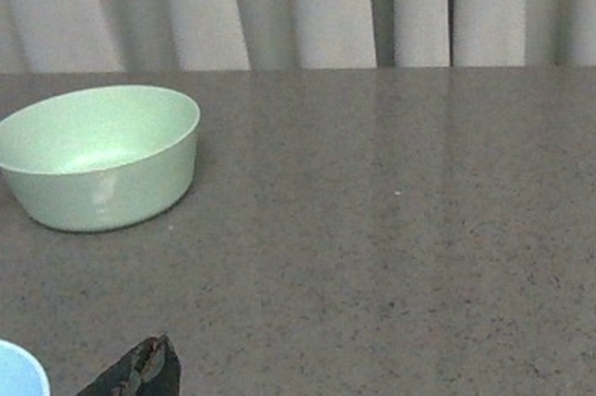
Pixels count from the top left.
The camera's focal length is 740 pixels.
> what's the side-to-side gap from the fingers to the green bowl at column 91, row 154
a) right 8.1 inches
b) left 8.1 inches
b
> Along the line the hand is pointing, how far ahead of the fingertips does the green bowl at column 91, row 154 lie?
a) 13.6 inches
b) 19.8 inches
a
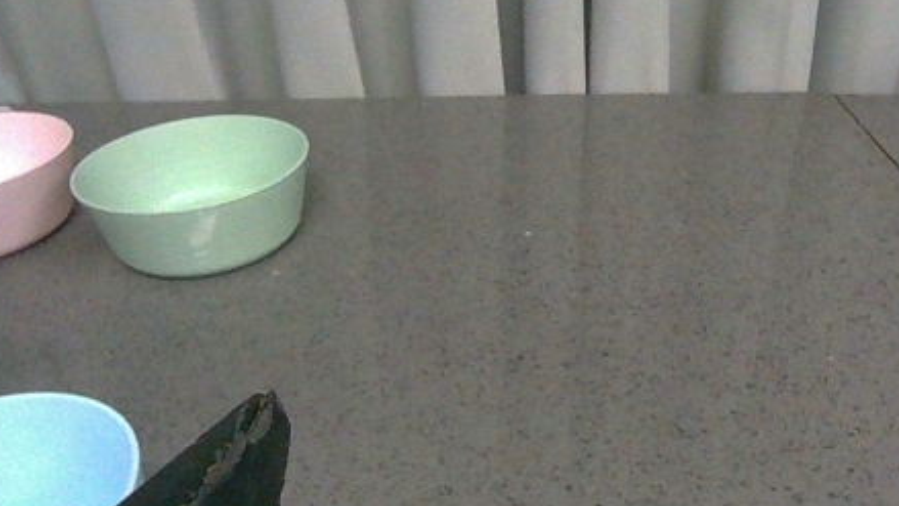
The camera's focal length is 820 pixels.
> what's the side-to-side gap from the fingers to the green bowl at column 154, row 216
a) right 7.1 inches
b) left 7.1 inches
b
> Along the line the hand is pointing, how far ahead of the fingertips does the green bowl at column 154, row 216 lie?
a) 9.7 inches
b) 18.9 inches
a
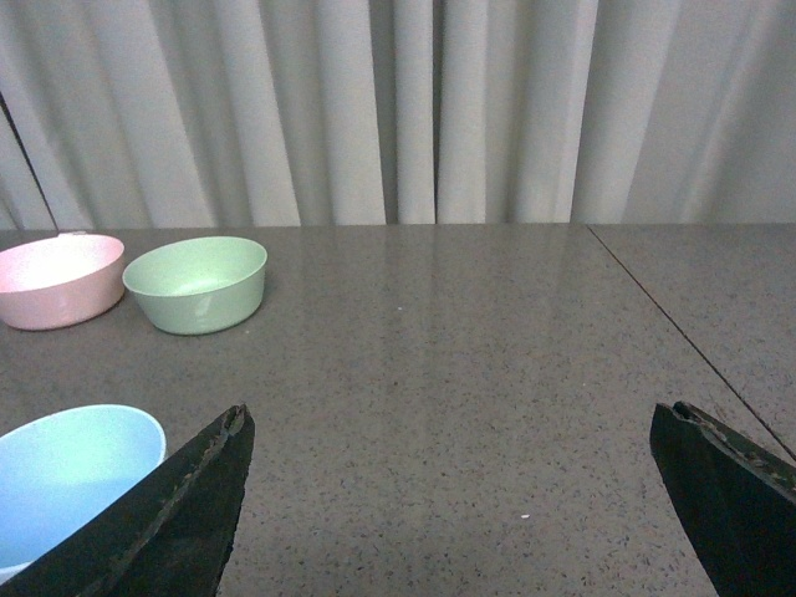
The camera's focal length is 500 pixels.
> what's the side-to-side gap from the fingers to the green bowl at column 212, row 297
a) right 6.0 inches
b) left 6.0 inches
b
> Along the line the hand is pointing, how far ahead of the fingertips does the green bowl at column 212, row 297 lie?
a) 5.7 inches
b) 10.1 inches
b
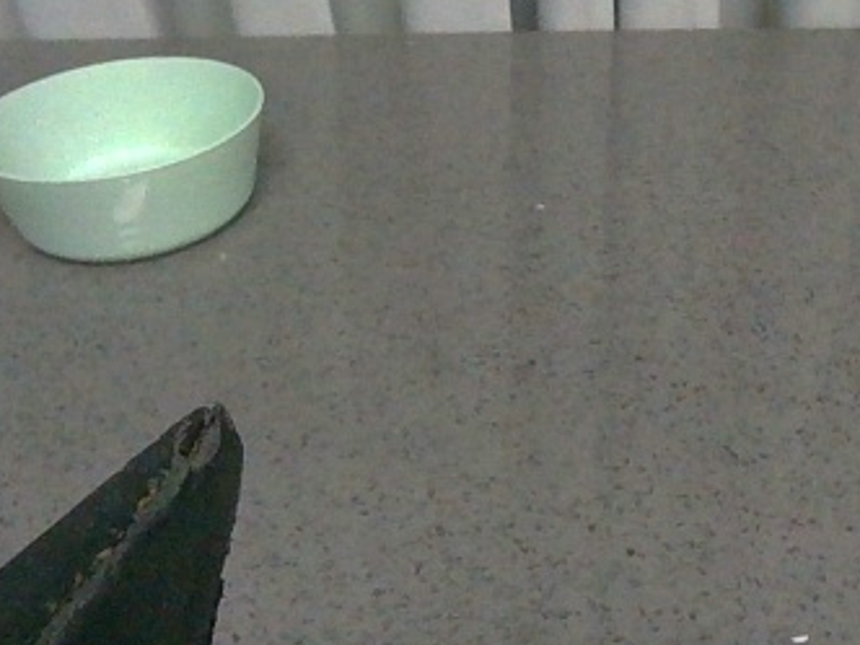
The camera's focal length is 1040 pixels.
> what's the side-to-side gap from the fingers to the green bowl at column 117, row 133
a) left 8.1 inches
b) right 8.1 inches
a
> Along the line the hand is pointing, how far ahead of the fingertips does the green bowl at column 117, row 133 lie?
a) 8.3 inches
b) 13.7 inches
b
